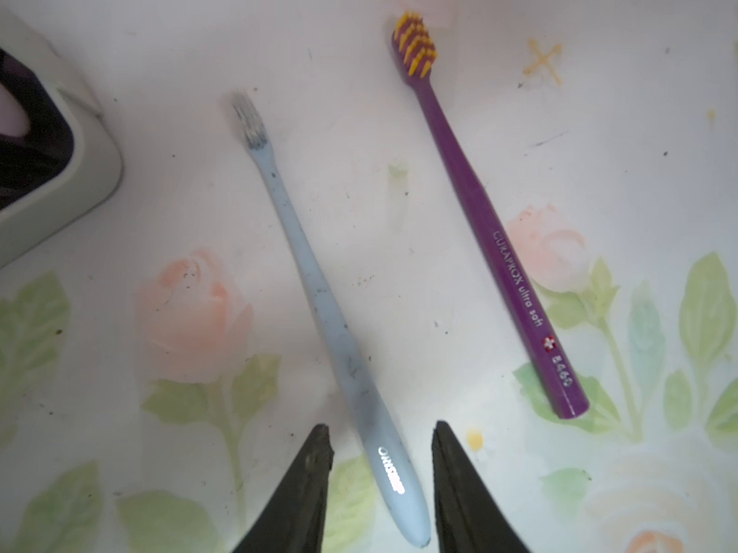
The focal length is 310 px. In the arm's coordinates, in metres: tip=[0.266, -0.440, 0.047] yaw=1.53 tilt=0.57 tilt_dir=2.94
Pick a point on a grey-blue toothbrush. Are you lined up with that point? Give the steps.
Grey-blue toothbrush: at (382, 442)
Where the gripper would land: (375, 403)
Gap right in the image ≈ 0.003 m
Gap up in the image ≈ -0.016 m
Image right, in the arm's axes = (cos(yaw), sin(yaw)) = (cos(1.53), sin(1.53)) = (0.041, 0.999)
Image up, in the arm's axes = (-sin(yaw), cos(yaw)) = (-0.999, 0.041)
Move = gap right * image right + gap up * image up = 0.003 * (0.041, 0.999) + (-0.016) * (-0.999, 0.041) = (0.016, 0.002) m
Target = tip + move = (0.266, -0.440) + (0.016, 0.002) = (0.282, -0.438) m
Length of the move = sqrt(0.016^2 + 0.002^2) = 0.016 m
Lined up (within 0.02 m)? 0.016 < 0.02, so yes
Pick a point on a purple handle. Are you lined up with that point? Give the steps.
Purple handle: at (569, 402)
Where the gripper would land: (375, 403)
Gap right in the image ≈ 0.083 m
Gap up in the image ≈ -0.001 m
Image right, in the arm's axes = (cos(yaw), sin(yaw)) = (cos(1.53), sin(1.53)) = (0.041, 0.999)
Image up, in the arm's axes = (-sin(yaw), cos(yaw)) = (-0.999, 0.041)
Move = gap right * image right + gap up * image up = 0.083 * (0.041, 0.999) + (-0.001) * (-0.999, 0.041) = (0.004, 0.083) m
Target = tip + move = (0.266, -0.440) + (0.004, 0.083) = (0.270, -0.357) m
Length of the move = sqrt(0.004^2 + 0.083^2) = 0.083 m
Lined up (within 0.02 m)? 0.083 >= 0.02, so no
